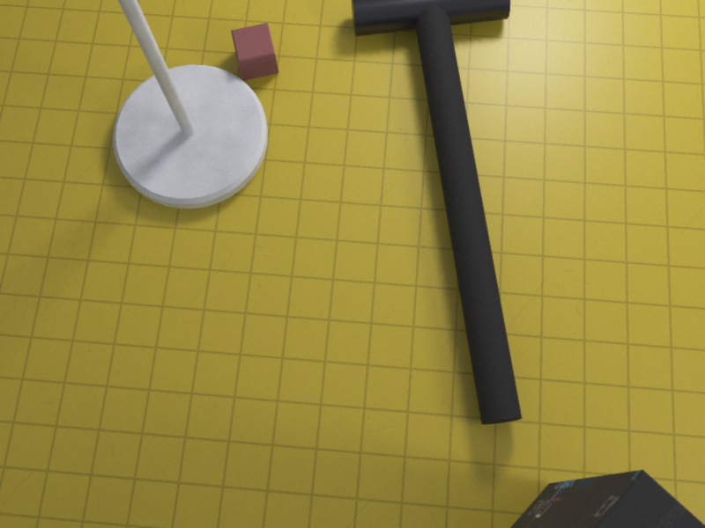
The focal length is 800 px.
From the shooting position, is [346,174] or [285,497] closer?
[285,497]

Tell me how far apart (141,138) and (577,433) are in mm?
345

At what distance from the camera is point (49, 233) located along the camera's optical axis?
539 mm

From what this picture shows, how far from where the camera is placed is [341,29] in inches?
22.89

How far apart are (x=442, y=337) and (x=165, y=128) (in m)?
0.235

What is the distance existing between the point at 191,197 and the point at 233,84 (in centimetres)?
8.8

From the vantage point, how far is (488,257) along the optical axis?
0.504 metres

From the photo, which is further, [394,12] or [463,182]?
[394,12]

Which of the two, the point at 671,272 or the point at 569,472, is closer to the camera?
the point at 569,472

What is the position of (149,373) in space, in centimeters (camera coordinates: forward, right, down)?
(50.9, -13.0, 7.0)

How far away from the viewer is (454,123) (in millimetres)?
529

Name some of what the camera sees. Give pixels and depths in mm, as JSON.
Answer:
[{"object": "hammer", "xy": [458, 181], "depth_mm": 517}, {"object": "block", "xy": [255, 51], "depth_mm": 547}]

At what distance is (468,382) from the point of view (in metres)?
0.504

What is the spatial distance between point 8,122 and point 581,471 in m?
0.452

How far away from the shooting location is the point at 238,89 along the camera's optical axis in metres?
0.553

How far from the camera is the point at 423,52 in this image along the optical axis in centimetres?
55.2

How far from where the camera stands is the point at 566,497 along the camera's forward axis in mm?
405

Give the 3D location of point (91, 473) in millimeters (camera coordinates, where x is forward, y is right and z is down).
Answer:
(491, -161, 129)
